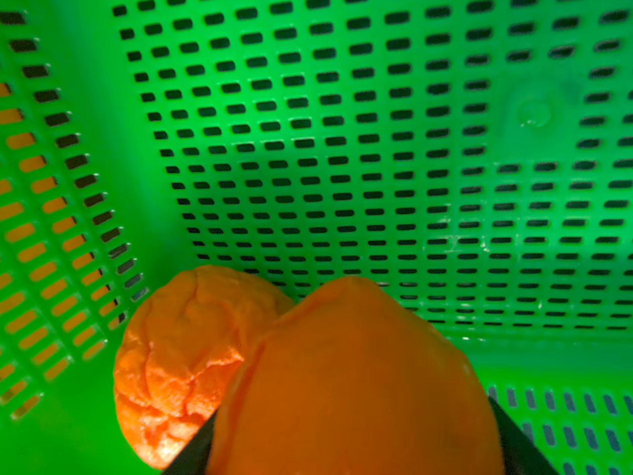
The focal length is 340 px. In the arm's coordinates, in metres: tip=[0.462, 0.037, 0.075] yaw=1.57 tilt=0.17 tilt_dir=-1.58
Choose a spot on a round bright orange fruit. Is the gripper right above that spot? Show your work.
Round bright orange fruit: pixel (351, 419)
Going straight down, the gripper lands at: (375, 280)
Error right in the image ≈ 0.004 m
Error up in the image ≈ 0.029 m (measured in the arm's xy plane; from this camera angle, the point appears below the landing spot)
Image right, in the arm's axes = (cos(yaw), sin(yaw)) = (cos(1.57), sin(1.57)) = (0.001, 1.000)
Image up, in the arm's axes = (-sin(yaw), cos(yaw)) = (-1.000, 0.001)
Move = error right * image right + error up * image up = 0.004 * (0.001, 1.000) + 0.029 * (-1.000, 0.001) = (-0.029, 0.004) m
Goal = tip + move = (0.462, 0.037) + (-0.029, 0.004) = (0.433, 0.041) m
Distance to move = sqrt((-0.029)^2 + 0.004^2) = 0.029 m
Lined up (within 0.02 m)? 0.029 >= 0.02, so no
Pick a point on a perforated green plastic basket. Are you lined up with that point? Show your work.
Perforated green plastic basket: pixel (439, 132)
Going straight down, the gripper lands at: (375, 280)
Error right in the image ≈ 0.022 m
Error up in the image ≈ 0.063 m
Image right, in the arm's axes = (cos(yaw), sin(yaw)) = (cos(1.57), sin(1.57)) = (0.001, 1.000)
Image up, in the arm's axes = (-sin(yaw), cos(yaw)) = (-1.000, 0.001)
Move = error right * image right + error up * image up = 0.022 * (0.001, 1.000) + 0.063 * (-1.000, 0.001) = (-0.063, 0.022) m
Goal = tip + move = (0.462, 0.037) + (-0.063, 0.022) = (0.399, 0.059) m
Distance to move = sqrt((-0.063)^2 + 0.022^2) = 0.067 m
Lined up (within 0.02 m)? 0.067 >= 0.02, so no
